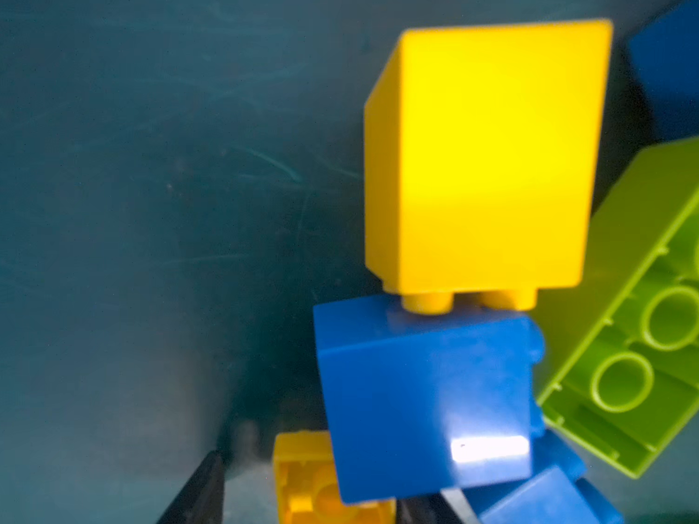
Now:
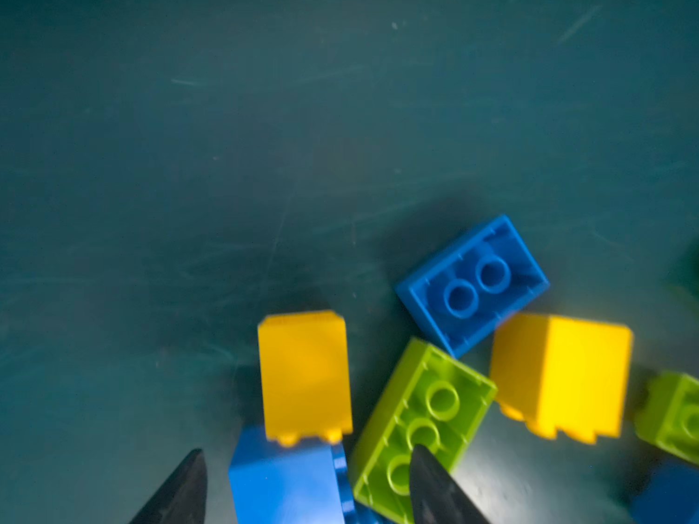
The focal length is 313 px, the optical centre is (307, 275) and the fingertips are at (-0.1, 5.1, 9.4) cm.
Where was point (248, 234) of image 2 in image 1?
out of view
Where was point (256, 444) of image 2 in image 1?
[367, 312]
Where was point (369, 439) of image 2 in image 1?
[570, 320]
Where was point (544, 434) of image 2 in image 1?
out of view
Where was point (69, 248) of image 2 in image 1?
out of view
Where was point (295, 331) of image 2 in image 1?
[485, 55]
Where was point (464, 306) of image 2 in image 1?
out of view
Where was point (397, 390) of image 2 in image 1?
[631, 235]
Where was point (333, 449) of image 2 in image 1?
[531, 320]
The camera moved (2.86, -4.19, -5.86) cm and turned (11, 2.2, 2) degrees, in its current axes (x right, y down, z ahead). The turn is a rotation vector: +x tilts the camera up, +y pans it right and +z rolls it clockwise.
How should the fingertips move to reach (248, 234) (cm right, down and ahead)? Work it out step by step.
Same point in image 1: out of view, so can't triangulate
Depth by eye ~ 14.2 cm
Right of the camera = (x - centre x) * depth / focal length = (248 - 307) * 14.2 / 313 = -2.7 cm
Down from the camera = (y - centre y) * depth / focal length = (234 - 275) * 14.2 / 313 = -1.9 cm
Offset = (right, down, depth) - fingertips = (-2.7, -1.9, 14.2) - (-0.1, 5.1, 9.4) = (-2.6, -7.0, 4.8) cm
Between the fingers? no
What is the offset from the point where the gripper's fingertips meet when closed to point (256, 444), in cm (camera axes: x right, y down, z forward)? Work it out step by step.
Same point in image 1: (367, 312)
Lens distortion: small
With the camera's turn undone = (367, 312) rotated by (-11, -2.2, -2) degrees = (359, 373)
Disparity in x = 359 - 256 = 103 px
Pixels from centre = 359 - 307 = 52 px
Depth = (focal length * move right - pixels from centre * move ahead) / disparity = (313 * 2.86 - 52 * (-5.86)) / 103 = (895.18 - (-304.72)) / 103 = 1199.9 / 103 = 11.6 cm
Right of the camera ~ -1.9 cm
Down from the camera ~ 5.8 cm
Offset = (right, down, depth) - fingertips = (-1.9, 5.8, 11.6) - (-0.1, 5.1, 9.4) = (-1.8, 0.7, 2.2) cm
Between the fingers? no
